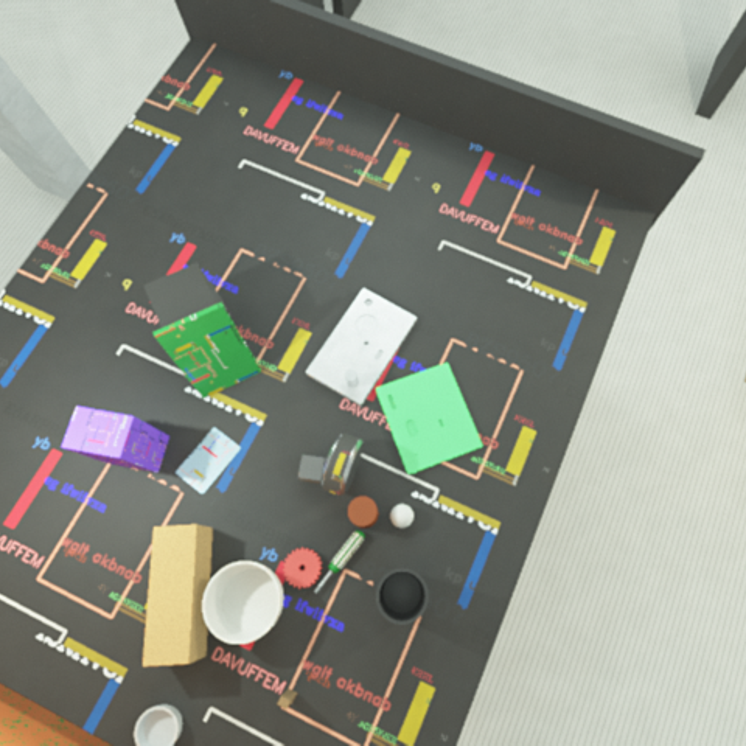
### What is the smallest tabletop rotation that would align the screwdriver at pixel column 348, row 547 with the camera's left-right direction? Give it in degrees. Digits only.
51

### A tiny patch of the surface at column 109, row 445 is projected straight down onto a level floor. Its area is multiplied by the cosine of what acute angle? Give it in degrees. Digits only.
0

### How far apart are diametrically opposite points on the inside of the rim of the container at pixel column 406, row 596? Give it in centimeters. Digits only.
6

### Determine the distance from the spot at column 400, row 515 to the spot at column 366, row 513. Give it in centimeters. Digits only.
5

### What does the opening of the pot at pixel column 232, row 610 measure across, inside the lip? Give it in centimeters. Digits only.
10

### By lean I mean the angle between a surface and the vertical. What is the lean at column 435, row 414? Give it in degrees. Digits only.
88

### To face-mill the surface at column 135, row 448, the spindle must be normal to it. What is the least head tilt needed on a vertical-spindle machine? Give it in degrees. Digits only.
90

